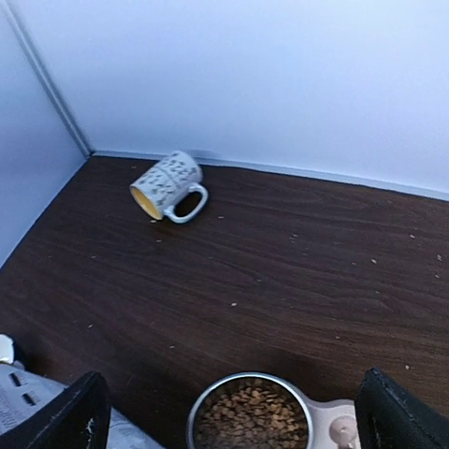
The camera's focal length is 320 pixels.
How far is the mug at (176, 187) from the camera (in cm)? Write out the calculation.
Physical size ≈ 13.5 cm
Edges: (148, 212), (200, 168)
Apparent size = √((200 − 148)² + (212 − 168)²) = 68 px
Distance = focal length × physical size / apparent size = 320 × 13.5 / 68 = 63.5 cm
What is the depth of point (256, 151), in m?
0.65
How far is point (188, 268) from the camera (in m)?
0.53
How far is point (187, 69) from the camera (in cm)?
56.3
